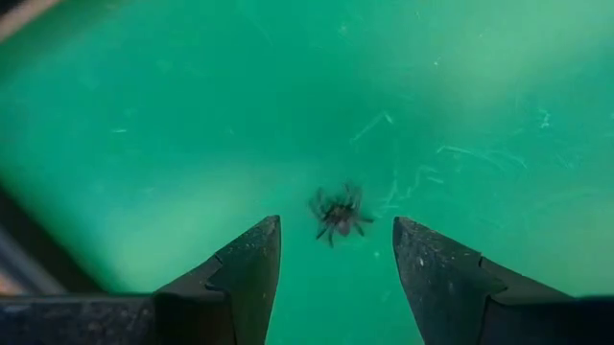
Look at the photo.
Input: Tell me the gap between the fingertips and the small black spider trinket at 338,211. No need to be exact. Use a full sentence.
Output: From the fingertips, the distance to the small black spider trinket at 338,211 comes to 2in.
